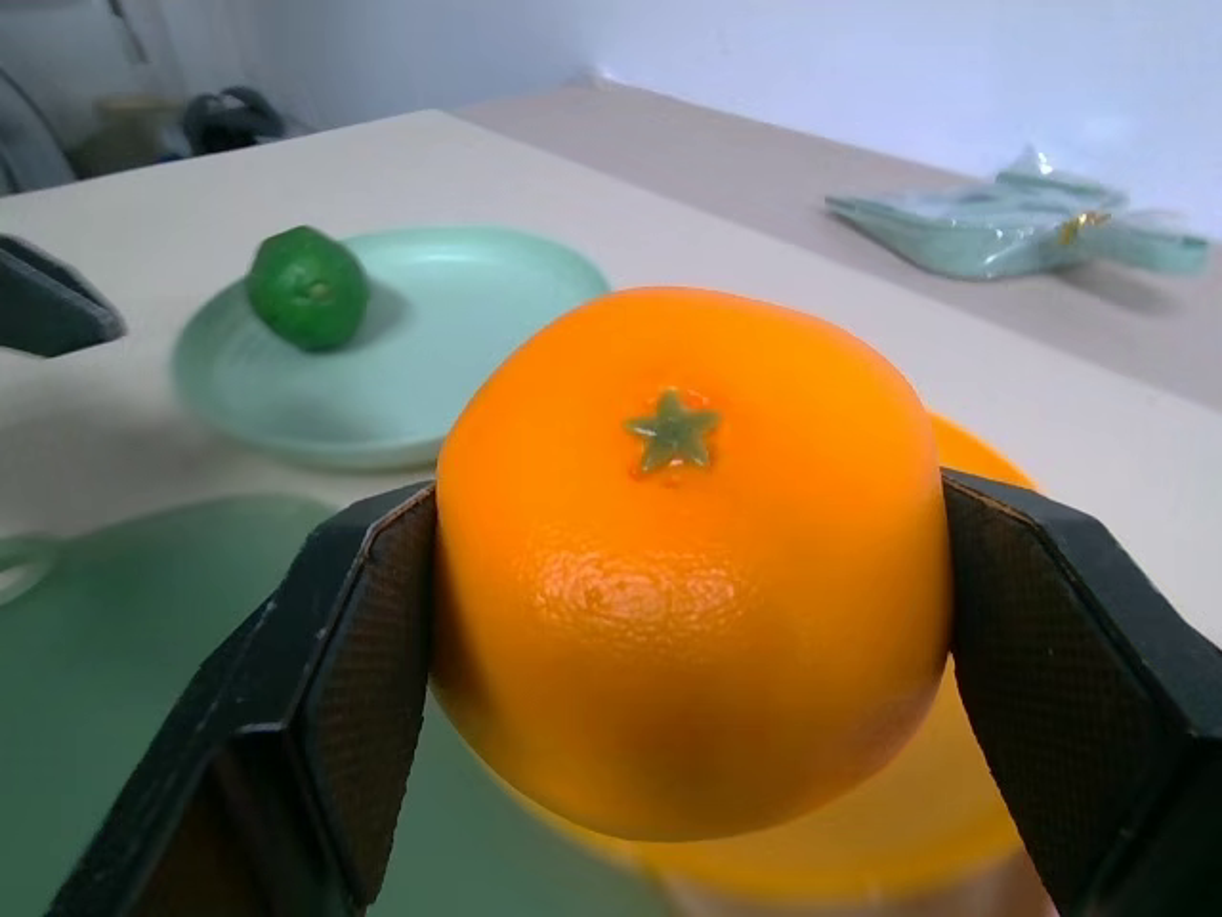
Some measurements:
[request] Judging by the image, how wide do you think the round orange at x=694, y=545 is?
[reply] 5.8 centimeters
